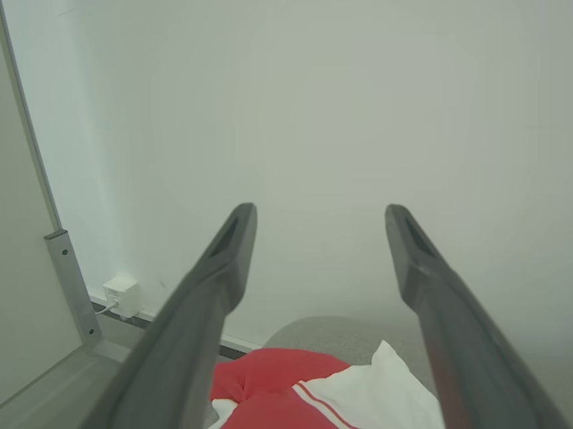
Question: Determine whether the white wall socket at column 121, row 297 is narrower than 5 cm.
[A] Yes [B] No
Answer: B

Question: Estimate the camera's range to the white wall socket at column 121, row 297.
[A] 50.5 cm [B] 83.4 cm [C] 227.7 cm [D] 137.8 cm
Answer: B

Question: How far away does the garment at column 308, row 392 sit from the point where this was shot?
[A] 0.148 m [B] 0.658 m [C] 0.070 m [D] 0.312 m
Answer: D

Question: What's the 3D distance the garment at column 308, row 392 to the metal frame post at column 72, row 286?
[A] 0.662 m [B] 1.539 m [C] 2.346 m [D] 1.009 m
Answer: A

